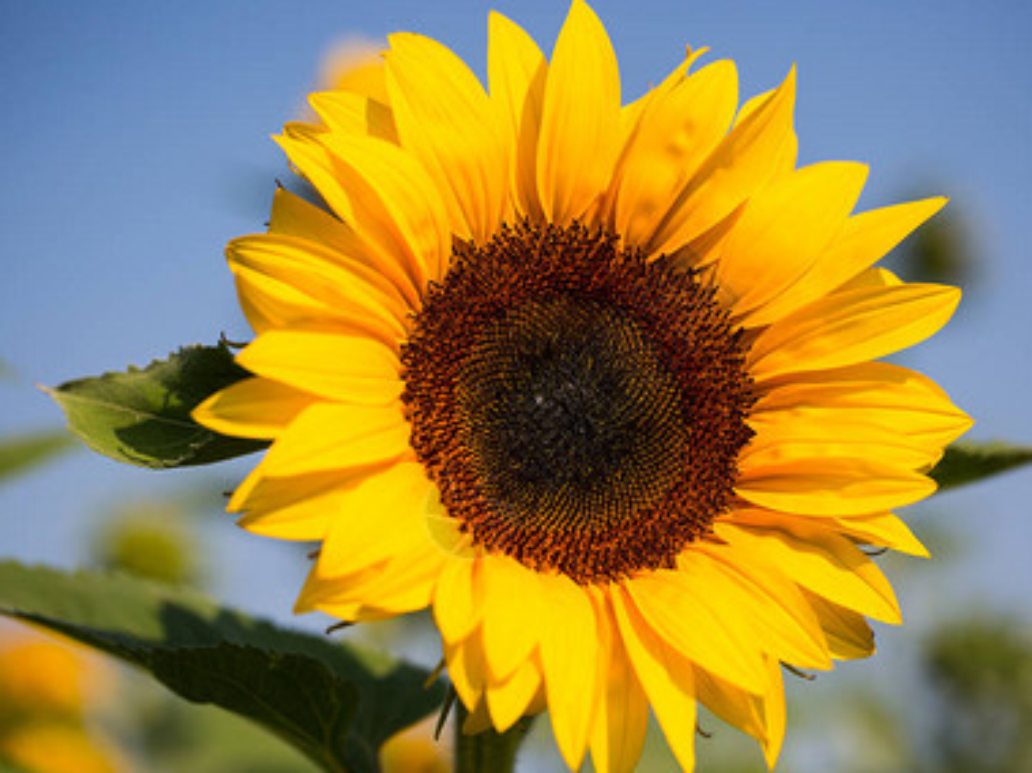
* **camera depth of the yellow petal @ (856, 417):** 46 cm.
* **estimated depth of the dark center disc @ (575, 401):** 48 cm.
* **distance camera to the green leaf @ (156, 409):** 42 cm.
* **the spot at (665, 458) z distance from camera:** 48 cm.
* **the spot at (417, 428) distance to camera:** 44 cm.
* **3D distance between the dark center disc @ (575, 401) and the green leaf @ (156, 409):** 11 cm.
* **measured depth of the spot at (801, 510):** 45 cm.
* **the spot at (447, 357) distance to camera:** 46 cm.
